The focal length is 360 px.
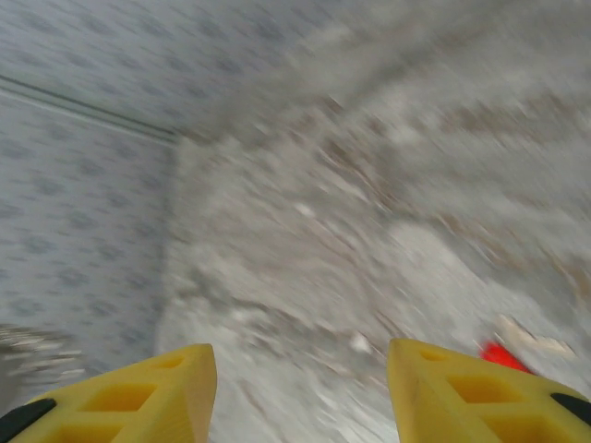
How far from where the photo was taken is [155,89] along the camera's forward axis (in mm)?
712

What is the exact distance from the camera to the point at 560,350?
0.812 feet

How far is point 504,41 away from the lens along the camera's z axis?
310mm

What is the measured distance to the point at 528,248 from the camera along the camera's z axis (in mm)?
271

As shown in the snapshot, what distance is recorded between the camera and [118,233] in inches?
30.74

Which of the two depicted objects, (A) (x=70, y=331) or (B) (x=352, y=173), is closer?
(B) (x=352, y=173)

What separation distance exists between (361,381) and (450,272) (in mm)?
144

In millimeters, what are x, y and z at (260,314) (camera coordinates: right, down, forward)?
(-50, 128, 500)

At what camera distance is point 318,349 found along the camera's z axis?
412 mm

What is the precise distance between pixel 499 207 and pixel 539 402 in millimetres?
266

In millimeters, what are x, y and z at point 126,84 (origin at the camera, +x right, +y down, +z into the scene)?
(-333, -268, 698)

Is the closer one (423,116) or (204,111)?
(423,116)

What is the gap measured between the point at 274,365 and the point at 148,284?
1.524 ft

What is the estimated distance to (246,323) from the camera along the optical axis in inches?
20.56

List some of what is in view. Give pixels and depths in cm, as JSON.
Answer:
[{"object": "key", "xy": [503, 355], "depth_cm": 27.1}]

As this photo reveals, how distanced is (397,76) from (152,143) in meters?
0.65

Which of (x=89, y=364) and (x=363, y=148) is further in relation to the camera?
(x=89, y=364)

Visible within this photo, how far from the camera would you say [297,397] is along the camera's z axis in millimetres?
423
